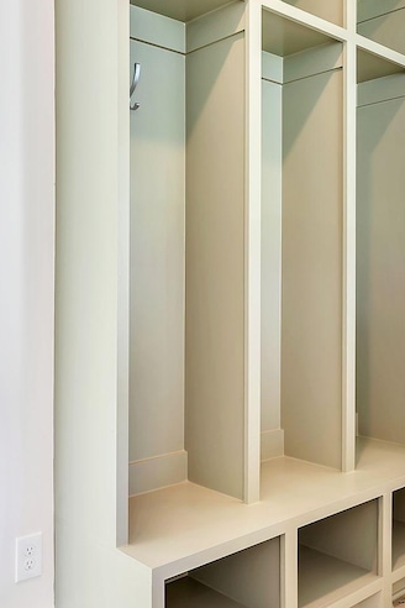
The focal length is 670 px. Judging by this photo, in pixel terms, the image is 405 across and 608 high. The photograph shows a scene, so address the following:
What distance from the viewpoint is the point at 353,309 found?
221 centimetres

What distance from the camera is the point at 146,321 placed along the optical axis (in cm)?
212

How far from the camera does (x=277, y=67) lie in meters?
2.41

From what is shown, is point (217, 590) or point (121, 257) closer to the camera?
point (121, 257)

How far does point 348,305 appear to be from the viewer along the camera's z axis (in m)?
2.22

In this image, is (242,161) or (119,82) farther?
(242,161)

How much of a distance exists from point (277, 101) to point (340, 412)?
113 cm

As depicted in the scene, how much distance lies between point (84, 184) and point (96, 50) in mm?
331

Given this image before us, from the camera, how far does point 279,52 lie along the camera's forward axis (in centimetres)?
235

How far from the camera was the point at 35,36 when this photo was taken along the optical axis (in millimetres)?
1780

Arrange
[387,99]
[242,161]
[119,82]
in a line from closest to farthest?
[119,82]
[242,161]
[387,99]

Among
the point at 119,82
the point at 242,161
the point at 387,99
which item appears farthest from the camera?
the point at 387,99

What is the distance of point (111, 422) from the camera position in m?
1.63

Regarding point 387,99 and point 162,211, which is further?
point 387,99

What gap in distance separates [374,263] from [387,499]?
0.94 metres

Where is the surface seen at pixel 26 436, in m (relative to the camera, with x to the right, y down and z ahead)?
(-0.47, 0.35, 1.81)

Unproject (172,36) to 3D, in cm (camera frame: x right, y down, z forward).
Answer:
(-10, -85, 211)

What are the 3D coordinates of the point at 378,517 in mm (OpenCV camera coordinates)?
(548, 661, 2088)

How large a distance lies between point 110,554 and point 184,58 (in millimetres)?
1491

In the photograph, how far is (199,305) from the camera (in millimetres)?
2093

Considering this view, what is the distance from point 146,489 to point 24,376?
0.56 meters

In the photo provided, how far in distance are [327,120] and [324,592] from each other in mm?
1501

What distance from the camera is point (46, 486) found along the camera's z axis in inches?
72.8
